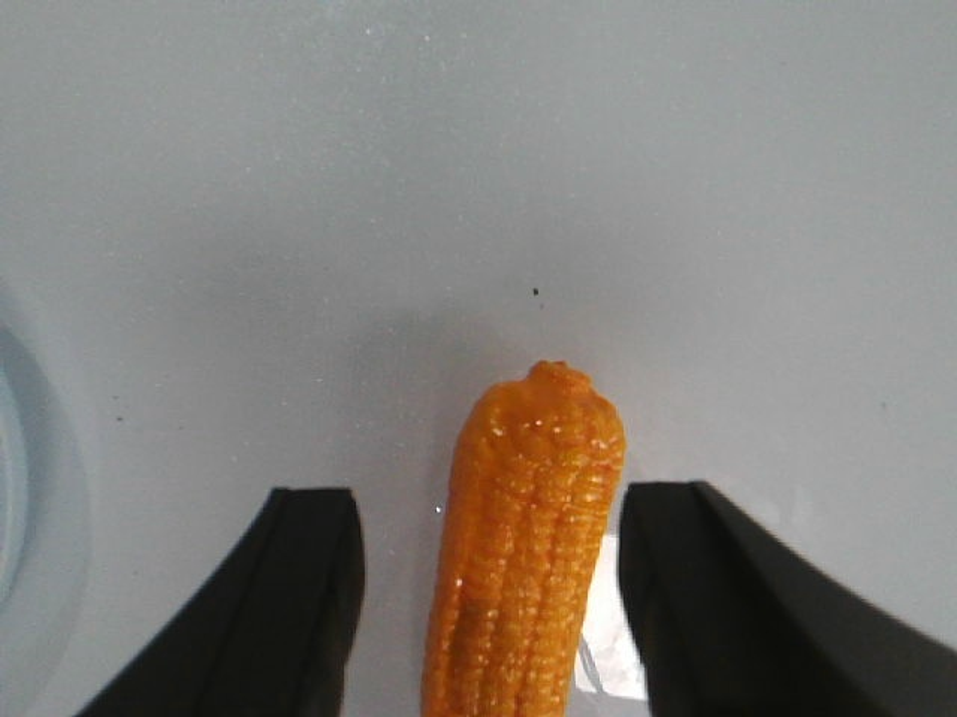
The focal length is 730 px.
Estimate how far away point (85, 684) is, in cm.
24.0
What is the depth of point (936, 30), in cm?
22.5
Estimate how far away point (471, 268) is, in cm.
23.3
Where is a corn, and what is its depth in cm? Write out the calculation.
Location: (540, 451)
Edges: (444, 530), (593, 560)
Size in pixels = sqrt((593 - 444)^2 + (560 - 530)^2) = 152 px
Real size: about 4.0 cm
Distance = focal length * real size / size in pixels = 730 * 4.0 / 152 = 19.2 cm
